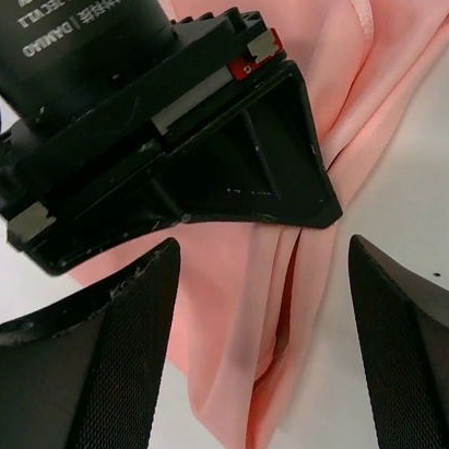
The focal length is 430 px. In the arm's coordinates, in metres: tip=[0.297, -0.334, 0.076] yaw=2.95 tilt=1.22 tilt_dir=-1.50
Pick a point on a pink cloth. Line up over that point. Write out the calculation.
Pink cloth: at (364, 38)
Where the gripper would land: (343, 261)
Gap right in the picture ≈ 0.025 m
Gap up in the picture ≈ 0.099 m
Picture right, in the arm's axes = (cos(yaw), sin(yaw)) = (cos(2.95), sin(2.95)) = (-0.982, 0.190)
Picture up, in the arm's axes = (-sin(yaw), cos(yaw)) = (-0.190, -0.982)
Move = gap right × picture right + gap up × picture up = 0.025 × (-0.982, 0.190) + 0.099 × (-0.190, -0.982) = (-0.043, -0.092) m
Target = tip + move = (0.297, -0.334) + (-0.043, -0.092) = (0.254, -0.426) m
Distance to move = √((-0.043)² + (-0.092)²) = 0.102 m
Already lined up (within 0.02 m)? 0.102 ≥ 0.02, so no
